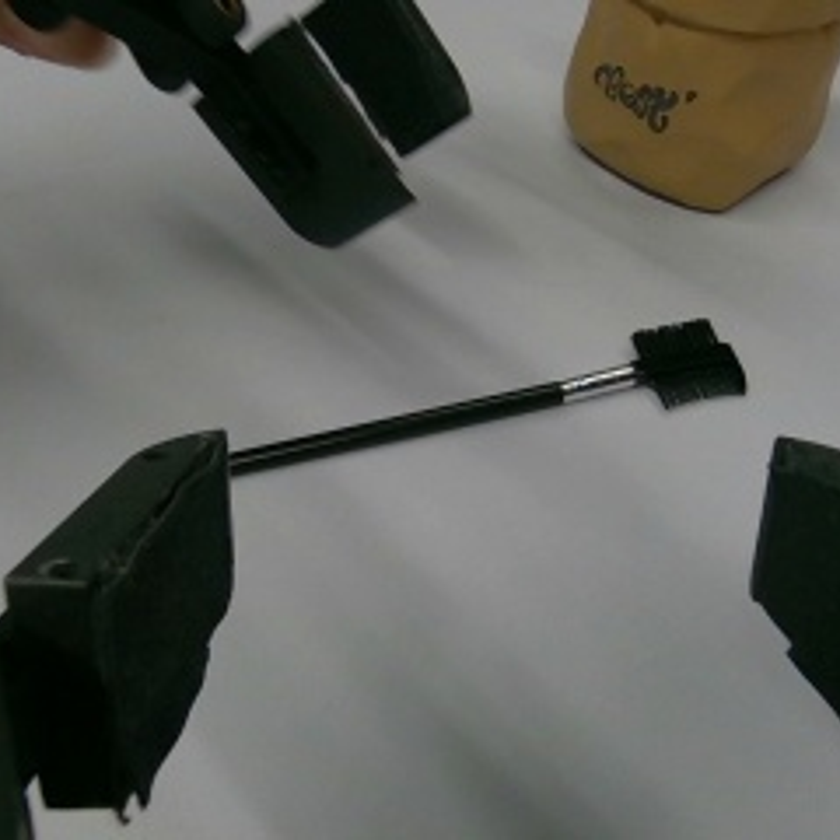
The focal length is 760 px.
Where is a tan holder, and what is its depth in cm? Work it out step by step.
Position in the image: (701, 75)
Opposite edges: (565, 105), (824, 105)
Span in pixels = 824 - 565 = 259 px
True span ≈ 8.1 cm
Depth = focal length * true span / span in pixels = 760 * 8.1 / 259 = 23.8 cm
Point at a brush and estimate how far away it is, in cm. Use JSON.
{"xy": [684, 365], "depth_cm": 20.4}
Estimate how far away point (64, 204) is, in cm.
27.6
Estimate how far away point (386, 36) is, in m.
0.177
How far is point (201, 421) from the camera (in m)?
0.206
